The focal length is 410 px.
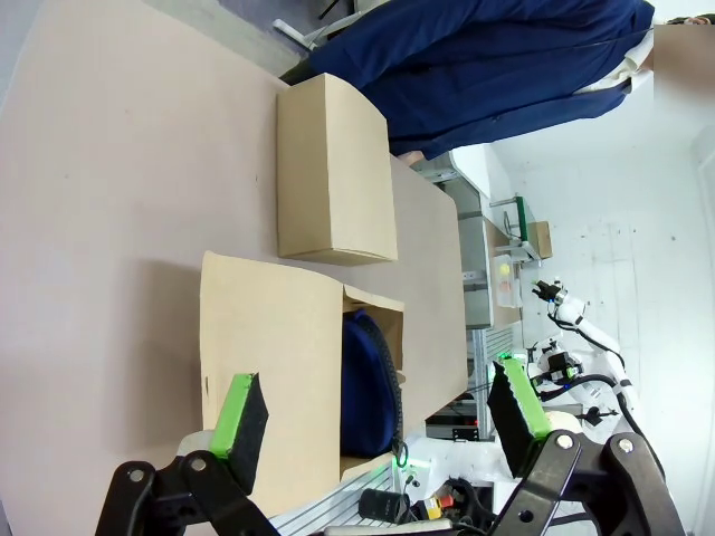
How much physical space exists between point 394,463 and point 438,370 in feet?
0.946

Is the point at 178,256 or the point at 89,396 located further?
the point at 178,256

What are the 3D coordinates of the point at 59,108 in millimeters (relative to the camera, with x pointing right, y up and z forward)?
(-267, 148, 271)

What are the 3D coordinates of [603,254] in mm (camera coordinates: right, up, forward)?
(2055, 166, 2950)

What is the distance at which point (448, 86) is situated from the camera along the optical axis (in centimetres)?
75.5

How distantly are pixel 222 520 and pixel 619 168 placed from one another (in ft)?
12.428

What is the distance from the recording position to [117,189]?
1.078 ft

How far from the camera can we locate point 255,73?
500mm

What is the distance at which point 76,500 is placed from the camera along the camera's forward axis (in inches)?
9.80

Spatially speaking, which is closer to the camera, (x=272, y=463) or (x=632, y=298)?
(x=272, y=463)

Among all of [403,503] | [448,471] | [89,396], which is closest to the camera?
[89,396]

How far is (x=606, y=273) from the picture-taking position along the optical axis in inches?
115.04

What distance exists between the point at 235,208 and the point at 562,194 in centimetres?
339.9

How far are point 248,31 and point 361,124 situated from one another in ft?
3.493

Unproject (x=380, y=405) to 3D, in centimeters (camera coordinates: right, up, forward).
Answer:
(3.2, -18.5, 54.8)

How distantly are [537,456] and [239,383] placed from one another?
0.295ft

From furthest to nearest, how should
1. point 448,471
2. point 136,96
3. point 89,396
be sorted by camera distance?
1. point 448,471
2. point 136,96
3. point 89,396

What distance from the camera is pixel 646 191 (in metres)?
2.775

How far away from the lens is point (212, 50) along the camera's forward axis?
1.424 ft

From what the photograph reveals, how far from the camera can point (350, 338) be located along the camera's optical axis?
55.0 centimetres

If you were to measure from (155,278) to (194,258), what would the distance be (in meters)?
0.054

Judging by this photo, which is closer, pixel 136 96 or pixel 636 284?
pixel 136 96

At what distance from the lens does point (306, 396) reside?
0.406 meters
